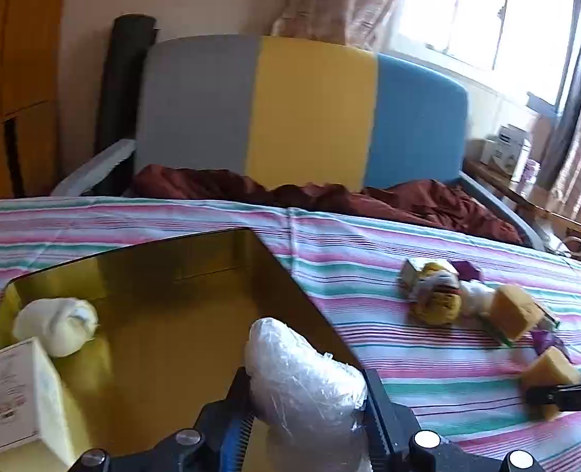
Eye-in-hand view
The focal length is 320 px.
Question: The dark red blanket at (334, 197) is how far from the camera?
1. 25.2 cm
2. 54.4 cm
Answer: 2

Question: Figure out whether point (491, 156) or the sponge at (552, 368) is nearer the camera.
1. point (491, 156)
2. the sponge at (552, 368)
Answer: 2

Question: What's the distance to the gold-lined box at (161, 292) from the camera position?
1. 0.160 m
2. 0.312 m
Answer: 2

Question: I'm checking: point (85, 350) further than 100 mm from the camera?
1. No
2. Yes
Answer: 2

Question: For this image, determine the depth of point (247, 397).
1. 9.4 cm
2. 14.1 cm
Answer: 1

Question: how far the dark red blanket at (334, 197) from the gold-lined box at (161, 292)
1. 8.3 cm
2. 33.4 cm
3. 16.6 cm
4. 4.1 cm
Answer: 2

